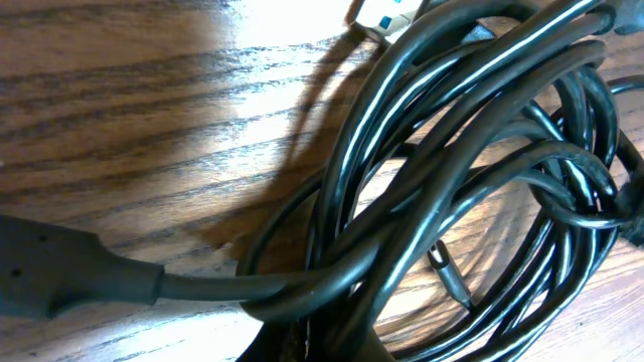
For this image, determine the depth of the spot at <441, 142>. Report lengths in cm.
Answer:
About 6.4 centimetres
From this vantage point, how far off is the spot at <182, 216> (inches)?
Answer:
About 2.9 inches
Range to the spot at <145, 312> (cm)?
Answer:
About 7.8 centimetres
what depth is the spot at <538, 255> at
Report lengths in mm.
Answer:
About 108 millimetres
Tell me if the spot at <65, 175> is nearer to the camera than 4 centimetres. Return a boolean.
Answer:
False
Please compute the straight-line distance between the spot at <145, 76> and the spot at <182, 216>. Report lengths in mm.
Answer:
About 30 millimetres
